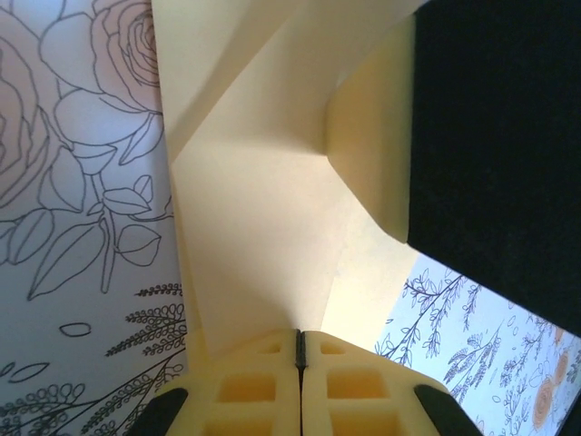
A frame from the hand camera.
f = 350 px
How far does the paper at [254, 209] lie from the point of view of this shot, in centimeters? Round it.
9cm
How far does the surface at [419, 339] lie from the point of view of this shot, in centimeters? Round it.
15cm
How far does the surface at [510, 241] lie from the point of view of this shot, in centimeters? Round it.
5cm
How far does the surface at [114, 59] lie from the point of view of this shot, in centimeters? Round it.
7cm
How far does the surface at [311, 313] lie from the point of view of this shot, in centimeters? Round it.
11cm
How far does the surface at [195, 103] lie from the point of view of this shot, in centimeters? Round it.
8cm
